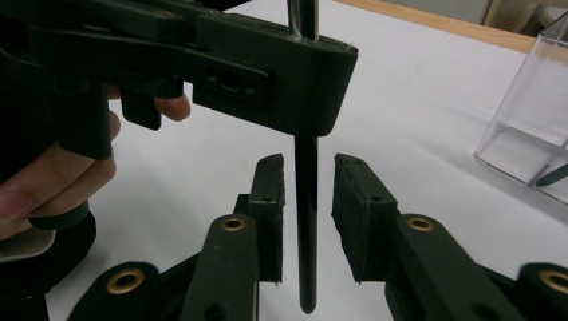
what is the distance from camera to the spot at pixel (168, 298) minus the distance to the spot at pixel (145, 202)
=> Roughly -176 millimeters
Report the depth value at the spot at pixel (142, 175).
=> Roughly 258 millimeters
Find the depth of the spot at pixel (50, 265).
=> Roughly 175 millimeters
